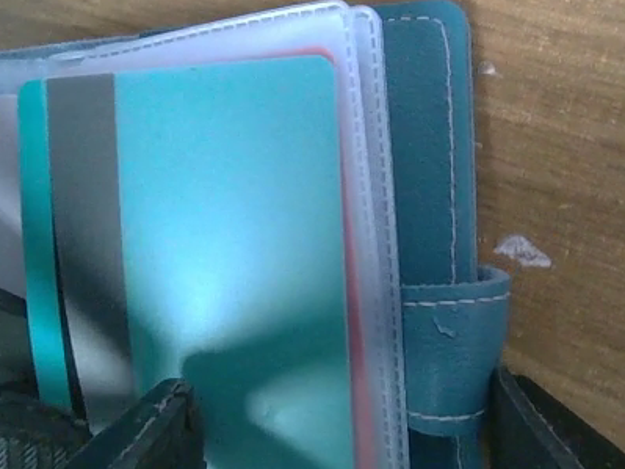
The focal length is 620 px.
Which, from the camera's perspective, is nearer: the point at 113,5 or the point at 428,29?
the point at 428,29

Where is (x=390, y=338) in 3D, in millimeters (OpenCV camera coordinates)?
(11, 15, 88)

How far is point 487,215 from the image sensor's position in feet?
0.323

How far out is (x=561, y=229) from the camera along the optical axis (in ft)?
0.310

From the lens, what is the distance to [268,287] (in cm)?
9.2

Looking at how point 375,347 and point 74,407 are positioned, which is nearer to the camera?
point 375,347

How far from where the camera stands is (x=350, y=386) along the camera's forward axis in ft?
0.295

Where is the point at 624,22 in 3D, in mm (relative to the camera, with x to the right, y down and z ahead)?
(47, -32, 89)

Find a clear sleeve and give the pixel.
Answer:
(367,137)

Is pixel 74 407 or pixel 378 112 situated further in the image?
pixel 74 407

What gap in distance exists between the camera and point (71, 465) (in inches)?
2.74

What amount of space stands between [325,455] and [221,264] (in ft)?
0.106

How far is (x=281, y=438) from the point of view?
9.5 cm

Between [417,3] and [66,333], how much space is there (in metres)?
0.080

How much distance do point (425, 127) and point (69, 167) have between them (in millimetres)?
58

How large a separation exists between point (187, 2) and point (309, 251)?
2.27 inches

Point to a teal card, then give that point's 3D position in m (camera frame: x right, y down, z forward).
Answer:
(232,231), at (-0.012, -0.001, 0.093)

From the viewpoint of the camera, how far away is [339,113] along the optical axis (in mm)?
85

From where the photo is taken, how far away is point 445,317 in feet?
0.287
